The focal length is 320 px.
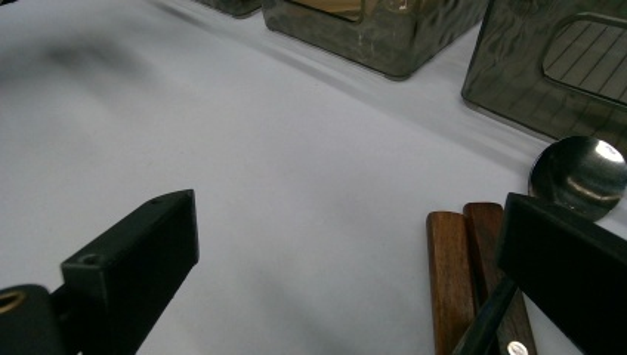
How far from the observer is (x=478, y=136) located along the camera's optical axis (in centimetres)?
17.8

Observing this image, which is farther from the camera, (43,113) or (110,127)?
(43,113)

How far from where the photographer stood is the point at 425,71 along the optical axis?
0.222 meters

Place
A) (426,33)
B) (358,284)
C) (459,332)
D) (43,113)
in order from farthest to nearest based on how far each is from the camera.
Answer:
(43,113) > (426,33) > (358,284) > (459,332)

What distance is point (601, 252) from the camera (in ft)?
0.199

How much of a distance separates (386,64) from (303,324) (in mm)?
168

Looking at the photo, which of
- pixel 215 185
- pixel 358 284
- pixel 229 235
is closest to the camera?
pixel 358 284

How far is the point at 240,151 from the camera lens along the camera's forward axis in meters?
0.191

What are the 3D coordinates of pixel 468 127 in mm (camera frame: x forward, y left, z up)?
(184, -89, 28)

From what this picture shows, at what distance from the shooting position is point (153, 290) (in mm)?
65

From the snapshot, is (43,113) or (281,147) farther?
(43,113)

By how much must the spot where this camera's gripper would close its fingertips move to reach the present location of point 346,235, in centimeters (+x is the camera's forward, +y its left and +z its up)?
(3.6, -0.7, -2.0)

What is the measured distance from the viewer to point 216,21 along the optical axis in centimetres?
31.1

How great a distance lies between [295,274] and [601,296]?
4.01 inches

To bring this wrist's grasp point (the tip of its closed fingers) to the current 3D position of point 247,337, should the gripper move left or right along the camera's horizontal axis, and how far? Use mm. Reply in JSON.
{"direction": "left", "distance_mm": 34}

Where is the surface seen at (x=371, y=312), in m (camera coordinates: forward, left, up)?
(0.125, -0.023, -0.053)

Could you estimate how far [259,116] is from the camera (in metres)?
0.211

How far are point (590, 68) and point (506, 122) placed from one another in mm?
81

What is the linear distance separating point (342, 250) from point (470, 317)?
0.055m

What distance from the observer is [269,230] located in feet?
0.508

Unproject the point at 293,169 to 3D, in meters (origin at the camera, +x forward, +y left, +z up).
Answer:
(0.178, 0.011, 0.004)

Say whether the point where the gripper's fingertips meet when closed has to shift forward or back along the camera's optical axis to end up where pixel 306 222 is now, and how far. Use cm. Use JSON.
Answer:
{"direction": "forward", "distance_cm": 4.2}

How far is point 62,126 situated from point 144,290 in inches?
9.09

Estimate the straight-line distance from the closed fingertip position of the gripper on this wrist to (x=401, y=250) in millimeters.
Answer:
48

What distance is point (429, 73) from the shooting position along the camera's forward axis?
0.721 ft

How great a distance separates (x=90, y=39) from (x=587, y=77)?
41.8 centimetres
